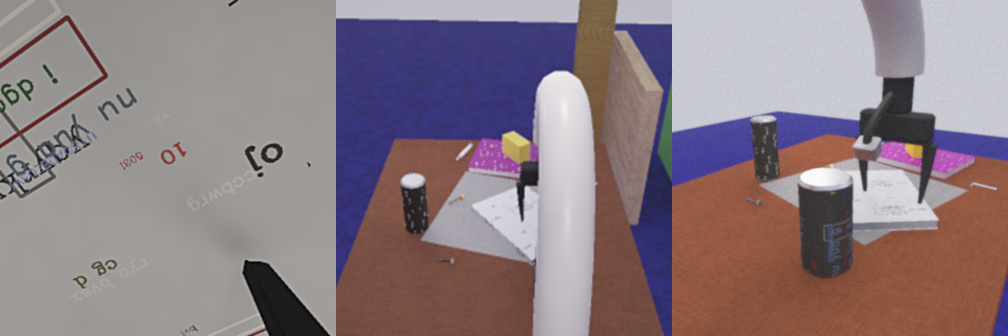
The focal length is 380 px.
Let me know the depth of the book at (140, 155). In cm, please.

around 10.7 cm

Quick one: depth of the point at (87, 144) (cm)?

around 10.4 cm

Find the real distance, not the image one, between the point at (172, 96) and the book at (140, 155). In cm, please.

around 1.9 cm

